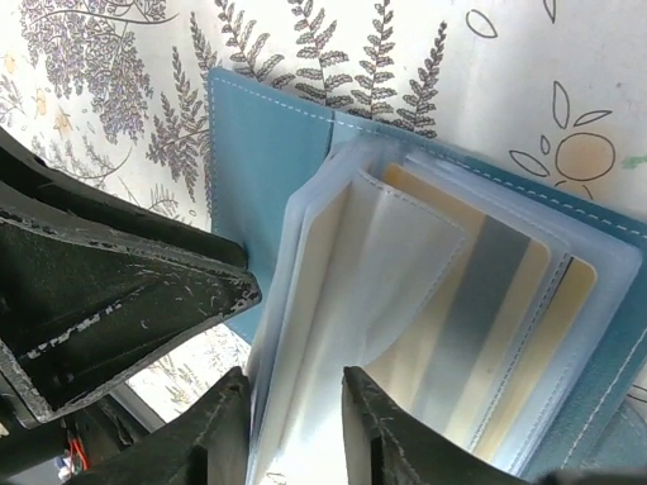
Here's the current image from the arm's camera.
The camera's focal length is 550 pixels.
Looking at this photo, what's the depth of the tan card at [553, 323]? 0.129 m.
Side offset from my fingertips to the tan card at [553, 323]? Right: 0.061 m.
